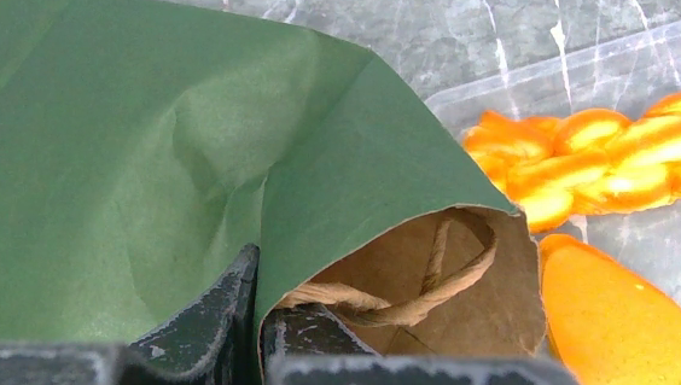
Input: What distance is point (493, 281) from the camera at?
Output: Approx. 0.143 m
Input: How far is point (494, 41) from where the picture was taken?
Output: Approx. 0.356 m
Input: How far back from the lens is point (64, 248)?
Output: Approx. 0.252 m
